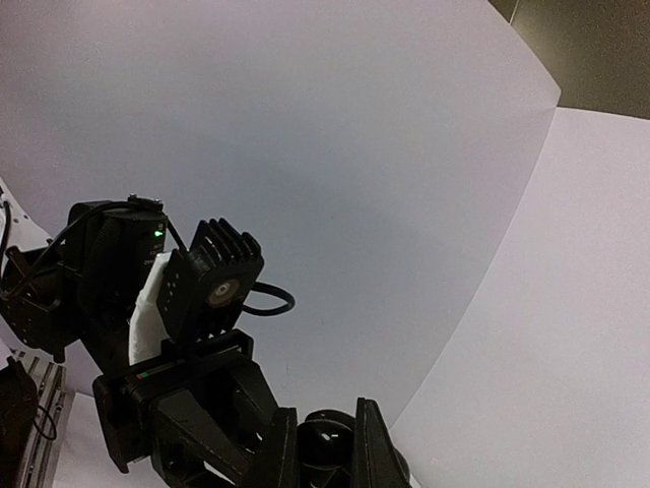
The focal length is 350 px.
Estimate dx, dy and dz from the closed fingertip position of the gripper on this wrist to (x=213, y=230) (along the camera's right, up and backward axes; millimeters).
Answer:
(-39, 58, -37)

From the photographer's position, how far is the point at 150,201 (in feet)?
0.729

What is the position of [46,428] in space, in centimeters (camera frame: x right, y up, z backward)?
(-40.6, -27.4, -36.1)

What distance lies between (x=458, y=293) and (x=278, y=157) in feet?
1.582

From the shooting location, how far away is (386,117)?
0.521 m

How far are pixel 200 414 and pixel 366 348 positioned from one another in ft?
1.844

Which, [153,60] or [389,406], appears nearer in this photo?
[153,60]

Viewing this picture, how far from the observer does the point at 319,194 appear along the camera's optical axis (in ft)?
1.730

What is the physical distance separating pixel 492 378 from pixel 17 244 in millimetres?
774

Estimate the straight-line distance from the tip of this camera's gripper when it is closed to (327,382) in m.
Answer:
0.609

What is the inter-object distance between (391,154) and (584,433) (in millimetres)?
586

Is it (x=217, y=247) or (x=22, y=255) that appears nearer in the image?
(x=217, y=247)

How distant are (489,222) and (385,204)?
0.884ft

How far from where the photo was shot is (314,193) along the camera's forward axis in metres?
0.523

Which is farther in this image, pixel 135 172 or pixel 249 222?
pixel 249 222

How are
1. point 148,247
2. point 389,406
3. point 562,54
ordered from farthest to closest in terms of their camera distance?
point 562,54, point 389,406, point 148,247

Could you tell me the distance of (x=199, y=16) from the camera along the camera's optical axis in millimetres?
382

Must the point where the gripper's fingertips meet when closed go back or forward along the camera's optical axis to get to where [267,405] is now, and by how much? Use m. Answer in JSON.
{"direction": "forward", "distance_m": 0.066}

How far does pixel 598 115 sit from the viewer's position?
54.5 cm

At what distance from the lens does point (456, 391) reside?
0.680 metres

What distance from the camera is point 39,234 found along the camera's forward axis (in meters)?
0.243

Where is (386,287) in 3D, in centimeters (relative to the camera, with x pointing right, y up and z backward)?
(12.6, -7.8, -63.0)

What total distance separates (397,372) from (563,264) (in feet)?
1.373

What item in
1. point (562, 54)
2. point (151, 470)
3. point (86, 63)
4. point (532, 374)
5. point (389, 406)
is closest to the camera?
point (86, 63)

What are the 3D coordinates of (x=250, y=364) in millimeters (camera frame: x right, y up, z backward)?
(-37, -65, -180)

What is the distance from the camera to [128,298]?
0.199m

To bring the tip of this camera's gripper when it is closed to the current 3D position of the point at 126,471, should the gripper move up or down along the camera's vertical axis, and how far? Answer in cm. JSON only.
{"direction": "down", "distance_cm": 7.1}
